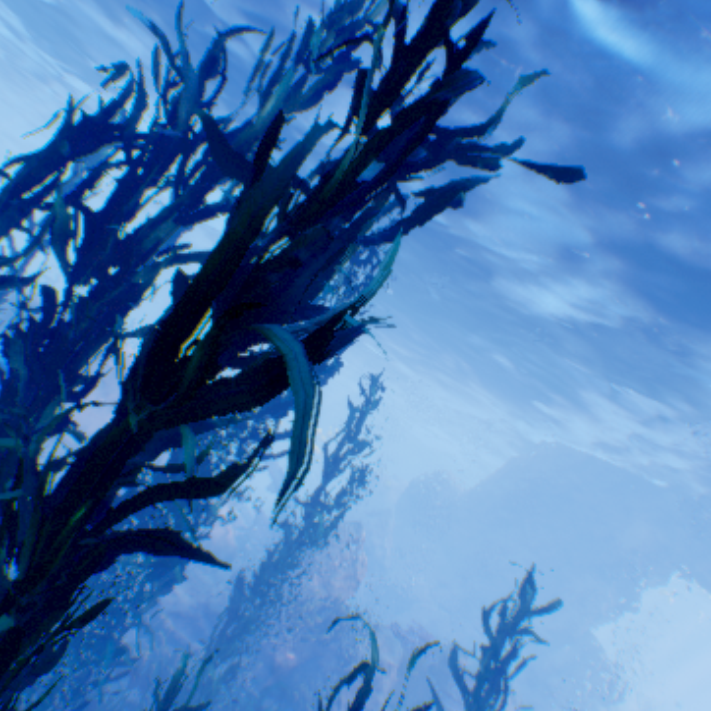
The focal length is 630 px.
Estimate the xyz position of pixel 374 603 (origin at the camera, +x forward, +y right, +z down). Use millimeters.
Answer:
(29752, 943, 11726)

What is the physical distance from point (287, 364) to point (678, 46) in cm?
843

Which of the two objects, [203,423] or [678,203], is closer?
[203,423]

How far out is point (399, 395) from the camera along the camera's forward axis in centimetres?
5261

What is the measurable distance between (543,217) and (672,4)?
6.24 m

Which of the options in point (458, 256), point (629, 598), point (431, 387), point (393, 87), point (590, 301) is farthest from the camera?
point (431, 387)

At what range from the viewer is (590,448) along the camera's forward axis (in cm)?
3004

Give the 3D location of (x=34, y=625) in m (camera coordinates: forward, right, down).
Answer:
(2.48, -1.23, 1.04)

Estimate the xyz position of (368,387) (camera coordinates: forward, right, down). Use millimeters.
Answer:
(10567, 236, 545)

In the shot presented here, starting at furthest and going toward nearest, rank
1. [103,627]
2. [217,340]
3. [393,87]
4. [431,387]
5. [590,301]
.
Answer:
[431,387] → [590,301] → [103,627] → [393,87] → [217,340]

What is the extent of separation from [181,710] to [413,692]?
12.9 metres

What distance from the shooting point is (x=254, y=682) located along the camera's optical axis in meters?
13.4

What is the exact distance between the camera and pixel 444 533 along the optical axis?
33.9 meters

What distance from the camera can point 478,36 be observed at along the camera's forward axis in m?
2.12

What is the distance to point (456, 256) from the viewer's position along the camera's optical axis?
60.2 ft

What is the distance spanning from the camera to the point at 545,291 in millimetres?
16918

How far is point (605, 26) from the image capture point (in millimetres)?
8224

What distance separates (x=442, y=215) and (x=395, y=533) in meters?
24.6

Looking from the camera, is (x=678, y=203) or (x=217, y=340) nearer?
(x=217, y=340)

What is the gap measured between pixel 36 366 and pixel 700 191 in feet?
32.6

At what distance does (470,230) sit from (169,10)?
9055mm

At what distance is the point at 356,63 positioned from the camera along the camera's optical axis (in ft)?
16.2

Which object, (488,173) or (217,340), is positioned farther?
(488,173)
